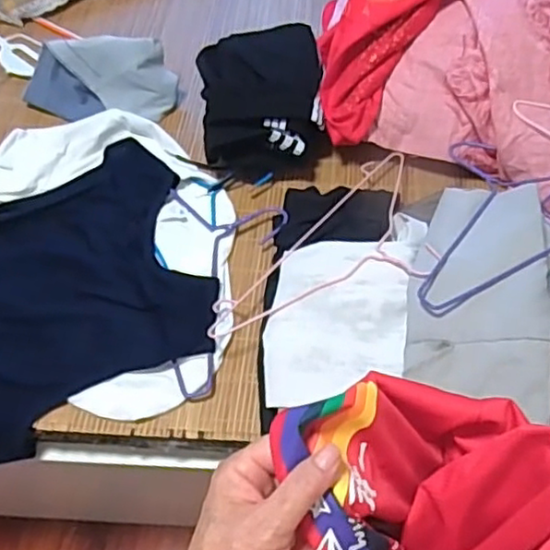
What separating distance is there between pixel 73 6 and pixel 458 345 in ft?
3.112

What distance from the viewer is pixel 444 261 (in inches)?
27.27

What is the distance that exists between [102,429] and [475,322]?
1.406 feet

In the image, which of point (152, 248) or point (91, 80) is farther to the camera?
point (91, 80)

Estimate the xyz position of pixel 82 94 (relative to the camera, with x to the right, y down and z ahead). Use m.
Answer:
(-0.293, -0.276, 0.989)

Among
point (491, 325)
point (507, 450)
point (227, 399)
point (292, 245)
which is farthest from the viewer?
point (292, 245)

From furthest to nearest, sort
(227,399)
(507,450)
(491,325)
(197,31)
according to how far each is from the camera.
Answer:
(197,31) → (227,399) → (491,325) → (507,450)

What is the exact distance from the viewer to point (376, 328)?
2.292ft

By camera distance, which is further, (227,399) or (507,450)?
(227,399)

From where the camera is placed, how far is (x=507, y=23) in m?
0.813

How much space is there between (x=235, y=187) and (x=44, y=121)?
34.4 cm

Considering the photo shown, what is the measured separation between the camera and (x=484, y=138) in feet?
2.765

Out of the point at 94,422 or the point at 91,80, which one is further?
the point at 91,80

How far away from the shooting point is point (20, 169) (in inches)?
36.85

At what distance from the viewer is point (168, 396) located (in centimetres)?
74.9

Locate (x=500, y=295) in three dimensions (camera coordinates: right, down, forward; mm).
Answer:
(237, 22, 656)

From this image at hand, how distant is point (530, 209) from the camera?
0.709 metres

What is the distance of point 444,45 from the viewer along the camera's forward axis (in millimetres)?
844

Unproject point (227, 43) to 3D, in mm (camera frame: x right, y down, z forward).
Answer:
(-69, -335, 914)

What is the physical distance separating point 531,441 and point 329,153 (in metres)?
0.625

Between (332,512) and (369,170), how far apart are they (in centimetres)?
60.1

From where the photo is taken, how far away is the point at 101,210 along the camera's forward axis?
2.934 ft

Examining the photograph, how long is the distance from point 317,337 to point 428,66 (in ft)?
1.362
